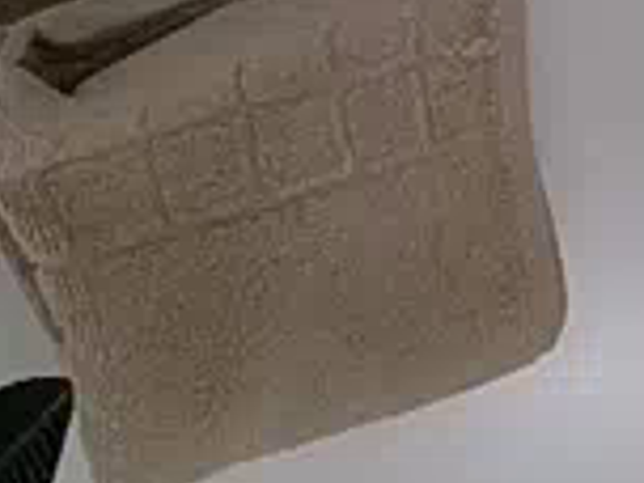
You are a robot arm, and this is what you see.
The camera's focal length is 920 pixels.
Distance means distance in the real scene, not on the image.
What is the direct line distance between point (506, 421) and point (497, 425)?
roughly 0.004 metres
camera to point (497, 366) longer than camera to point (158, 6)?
yep
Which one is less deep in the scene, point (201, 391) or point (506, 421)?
That's point (201, 391).
